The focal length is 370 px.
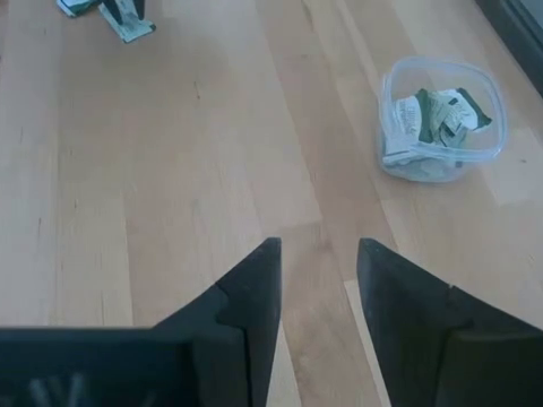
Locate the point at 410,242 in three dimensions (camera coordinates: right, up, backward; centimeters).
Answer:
(10.2, -2.9, -26.5)

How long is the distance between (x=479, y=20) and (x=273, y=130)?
26.5 cm

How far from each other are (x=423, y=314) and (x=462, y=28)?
403 mm

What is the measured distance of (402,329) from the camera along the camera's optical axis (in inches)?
2.92

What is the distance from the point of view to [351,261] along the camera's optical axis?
0.257m

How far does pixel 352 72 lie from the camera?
33.6 centimetres

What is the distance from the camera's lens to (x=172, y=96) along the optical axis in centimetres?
31.5

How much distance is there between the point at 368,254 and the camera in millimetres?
96

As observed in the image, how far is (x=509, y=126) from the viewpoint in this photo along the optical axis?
31.8 cm

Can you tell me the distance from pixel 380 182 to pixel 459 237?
2.81 inches

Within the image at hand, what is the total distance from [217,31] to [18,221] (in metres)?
0.237

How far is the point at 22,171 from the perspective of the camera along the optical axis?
0.910ft

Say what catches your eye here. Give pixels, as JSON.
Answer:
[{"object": "clear bin", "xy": [440, 119]}]

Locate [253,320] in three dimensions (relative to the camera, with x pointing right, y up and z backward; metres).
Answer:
(-0.003, -0.020, -0.062)

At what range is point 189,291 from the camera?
244mm

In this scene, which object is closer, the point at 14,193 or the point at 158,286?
the point at 158,286

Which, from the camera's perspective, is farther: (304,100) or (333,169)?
(304,100)

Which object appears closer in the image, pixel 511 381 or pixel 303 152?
pixel 511 381
